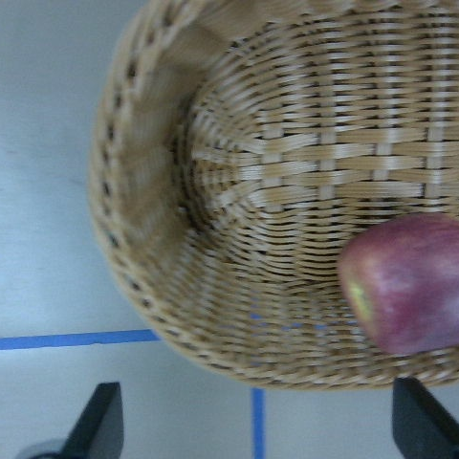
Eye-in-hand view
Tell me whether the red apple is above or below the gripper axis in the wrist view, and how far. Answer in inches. Up by 0.8 inches
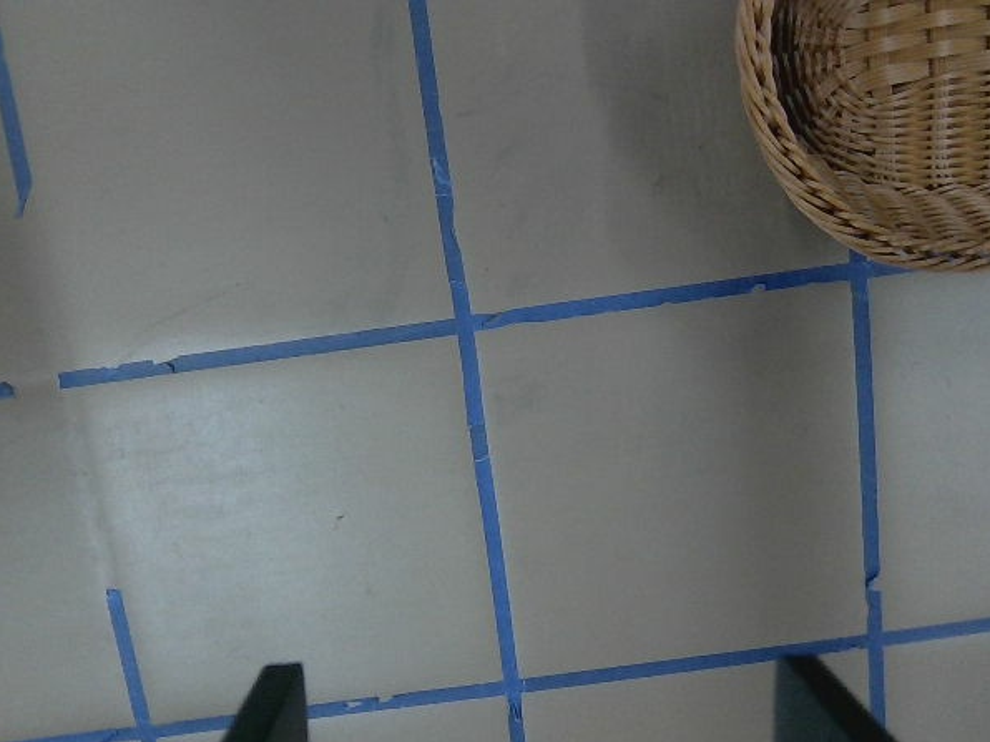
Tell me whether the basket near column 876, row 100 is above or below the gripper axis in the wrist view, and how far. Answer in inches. Up by 7.6 inches
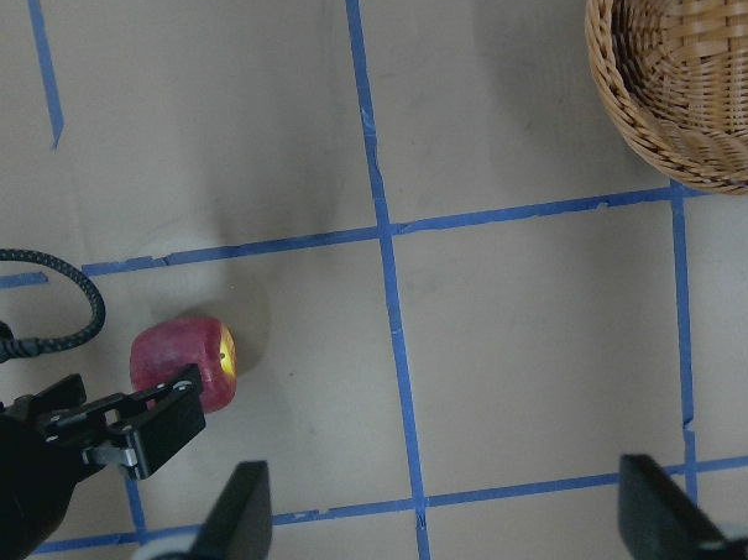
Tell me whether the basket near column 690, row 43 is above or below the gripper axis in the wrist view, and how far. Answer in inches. Up by 7.5 inches
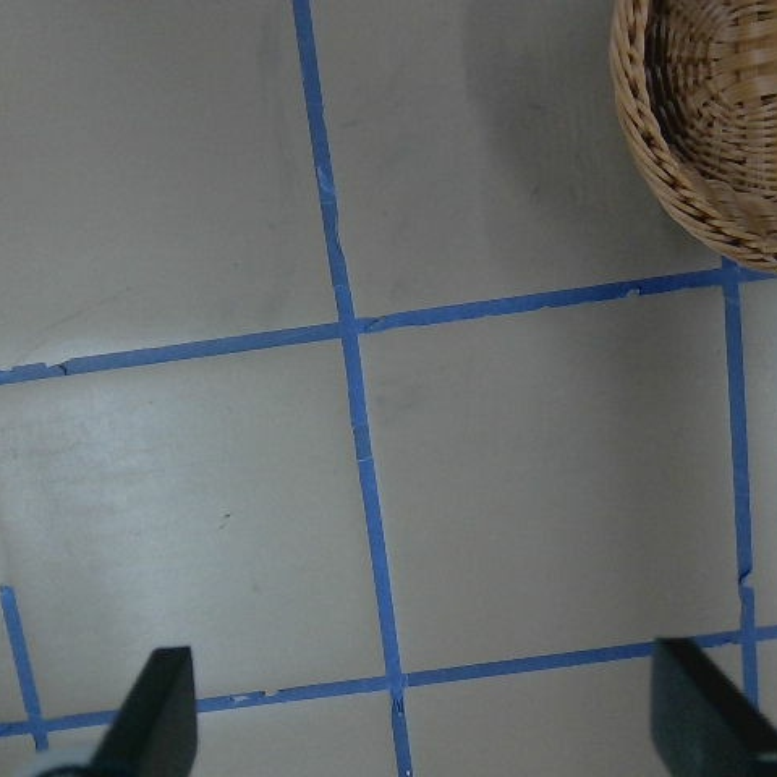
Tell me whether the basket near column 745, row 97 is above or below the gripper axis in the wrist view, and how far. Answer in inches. Up by 7.6 inches
